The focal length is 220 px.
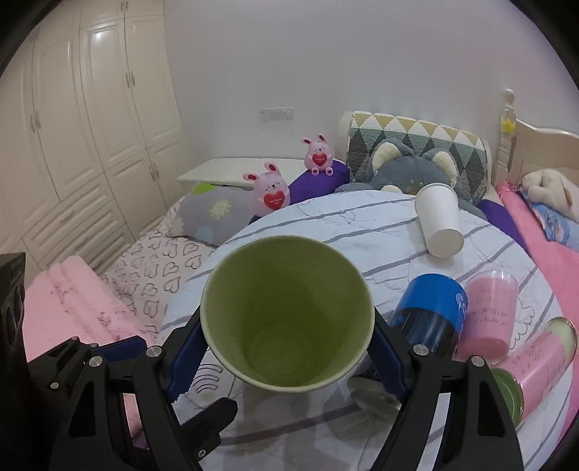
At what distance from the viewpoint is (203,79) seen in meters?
1.192

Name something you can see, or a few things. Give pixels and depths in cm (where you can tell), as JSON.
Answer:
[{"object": "white paper cup", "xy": [440, 224], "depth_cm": 22.3}, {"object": "blue cup", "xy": [431, 312], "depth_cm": 12.7}, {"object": "pink-green cup", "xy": [536, 366]}, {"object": "pink cup", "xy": [487, 312]}, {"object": "pale green cup", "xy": [288, 315], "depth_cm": 15.5}]

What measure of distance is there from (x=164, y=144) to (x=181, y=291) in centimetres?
176.5

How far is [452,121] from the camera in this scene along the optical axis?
0.707 m

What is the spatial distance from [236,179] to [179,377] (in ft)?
3.975

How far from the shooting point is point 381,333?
8.5 cm

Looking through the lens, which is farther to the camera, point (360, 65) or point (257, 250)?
point (360, 65)

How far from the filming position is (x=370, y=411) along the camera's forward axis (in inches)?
4.78

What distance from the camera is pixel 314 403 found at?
0.462ft

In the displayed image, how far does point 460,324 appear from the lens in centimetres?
12.2

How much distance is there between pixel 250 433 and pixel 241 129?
5.193 ft

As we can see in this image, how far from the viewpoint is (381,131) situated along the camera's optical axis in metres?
0.810

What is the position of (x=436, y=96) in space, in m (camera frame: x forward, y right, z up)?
(0.677, 0.697, 0.702)

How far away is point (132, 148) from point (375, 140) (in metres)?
1.608

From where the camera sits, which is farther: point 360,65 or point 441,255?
point 360,65

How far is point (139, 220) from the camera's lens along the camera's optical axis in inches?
59.06

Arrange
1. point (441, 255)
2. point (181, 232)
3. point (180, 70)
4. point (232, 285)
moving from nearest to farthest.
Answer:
point (232, 285), point (441, 255), point (181, 232), point (180, 70)

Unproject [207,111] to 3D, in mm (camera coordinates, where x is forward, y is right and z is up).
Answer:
(1372, -591, 1025)
